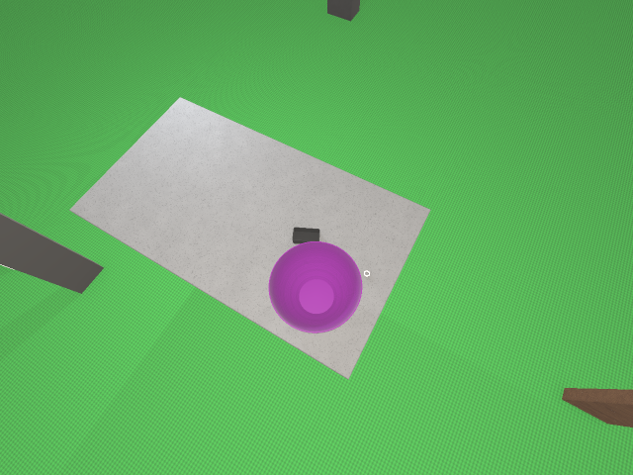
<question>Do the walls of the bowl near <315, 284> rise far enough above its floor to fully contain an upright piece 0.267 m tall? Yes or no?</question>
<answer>no</answer>
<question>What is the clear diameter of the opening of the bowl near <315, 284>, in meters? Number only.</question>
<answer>0.254</answer>
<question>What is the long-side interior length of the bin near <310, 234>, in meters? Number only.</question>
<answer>0.086</answer>
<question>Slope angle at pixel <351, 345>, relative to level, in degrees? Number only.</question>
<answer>0</answer>
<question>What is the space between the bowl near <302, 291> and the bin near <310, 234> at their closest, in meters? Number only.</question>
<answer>0.076</answer>
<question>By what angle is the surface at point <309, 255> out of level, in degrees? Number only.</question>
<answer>65</answer>
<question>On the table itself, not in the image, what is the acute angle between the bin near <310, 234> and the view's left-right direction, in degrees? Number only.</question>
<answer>5</answer>
